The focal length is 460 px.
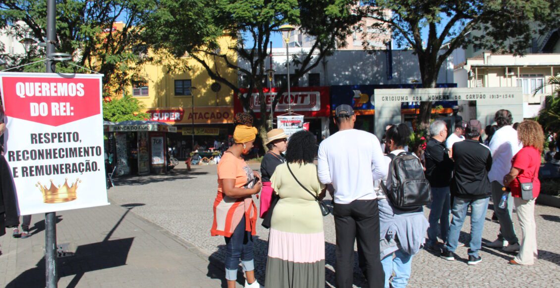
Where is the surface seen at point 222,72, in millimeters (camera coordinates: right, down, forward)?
(-4257, -5244, 33656)

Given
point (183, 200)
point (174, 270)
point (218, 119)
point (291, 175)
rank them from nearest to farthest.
point (291, 175)
point (174, 270)
point (183, 200)
point (218, 119)

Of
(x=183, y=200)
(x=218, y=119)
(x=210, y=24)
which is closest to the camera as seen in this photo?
(x=183, y=200)

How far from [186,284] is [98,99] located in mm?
2230

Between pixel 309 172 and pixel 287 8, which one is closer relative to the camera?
pixel 309 172

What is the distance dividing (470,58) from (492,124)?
26283 millimetres

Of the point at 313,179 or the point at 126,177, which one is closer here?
the point at 313,179

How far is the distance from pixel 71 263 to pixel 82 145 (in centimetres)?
225

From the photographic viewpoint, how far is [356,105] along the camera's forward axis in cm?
3014

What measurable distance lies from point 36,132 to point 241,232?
86.1 inches

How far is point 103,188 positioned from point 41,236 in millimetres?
4073

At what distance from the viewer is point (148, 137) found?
22250mm

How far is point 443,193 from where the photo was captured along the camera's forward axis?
6199 millimetres

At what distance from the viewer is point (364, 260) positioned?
4.84m

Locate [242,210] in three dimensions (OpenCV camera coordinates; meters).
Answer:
(-0.37, 0.66, 4.55)

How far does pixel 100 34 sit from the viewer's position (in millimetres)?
15570

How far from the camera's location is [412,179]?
4.42 m

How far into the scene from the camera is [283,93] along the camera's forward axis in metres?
30.7

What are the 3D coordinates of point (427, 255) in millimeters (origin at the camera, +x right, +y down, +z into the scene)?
(1957, 1479, 6039)

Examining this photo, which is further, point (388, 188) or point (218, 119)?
point (218, 119)

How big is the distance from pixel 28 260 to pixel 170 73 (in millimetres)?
28252

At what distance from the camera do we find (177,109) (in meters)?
33.1

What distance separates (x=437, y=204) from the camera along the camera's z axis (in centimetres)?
621
